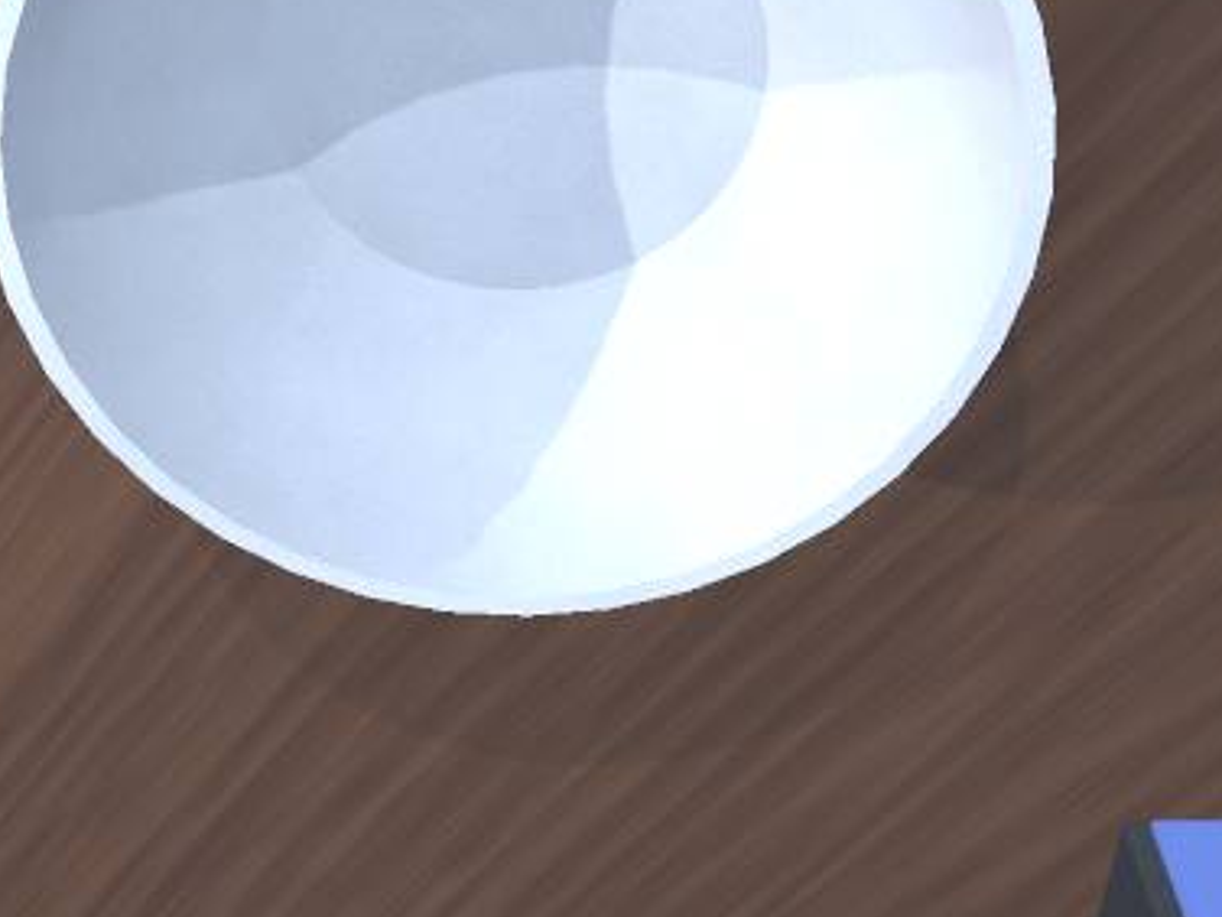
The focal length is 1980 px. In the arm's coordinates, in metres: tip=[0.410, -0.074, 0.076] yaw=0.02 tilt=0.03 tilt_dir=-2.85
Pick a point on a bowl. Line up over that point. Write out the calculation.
Bowl: pixel (515, 131)
Spot straight below the gripper: (514, 53)
Gap right in the image ≈ 0.000 m
Gap up in the image ≈ -0.011 m
Image right, in the arm's axes = (cos(yaw), sin(yaw)) = (cos(0.02), sin(0.02)) = (1.000, 0.020)
Image up, in the arm's axes = (-sin(yaw), cos(yaw)) = (-0.020, 1.000)
Move = gap right × image right + gap up × image up = 0.000 × (1.000, 0.020) + (-0.011) × (-0.020, 1.000) = (0.000, -0.011) m
New position = tip + move = (0.410, -0.074) + (0.000, -0.011) = (0.410, -0.085) m
Length of the move = √(0.000² + (-0.011)²) = 0.011 m
Lined up to begin with (within 0.02 m)? 0.011 < 0.02, so yes
